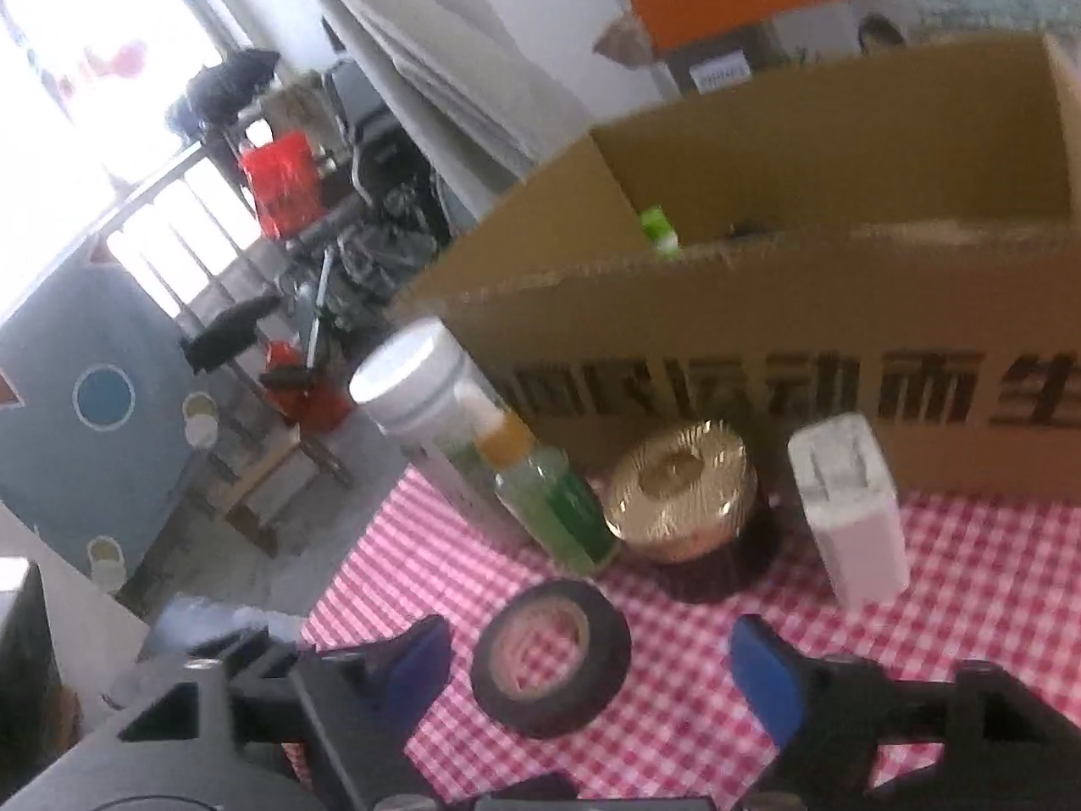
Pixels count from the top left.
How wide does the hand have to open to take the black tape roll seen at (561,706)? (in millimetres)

62mm.

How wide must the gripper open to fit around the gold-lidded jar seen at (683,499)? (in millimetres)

50mm.

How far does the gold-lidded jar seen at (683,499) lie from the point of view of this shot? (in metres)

0.21m.

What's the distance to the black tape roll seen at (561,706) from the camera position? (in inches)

8in.

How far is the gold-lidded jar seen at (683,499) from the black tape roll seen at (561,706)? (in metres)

0.08m.

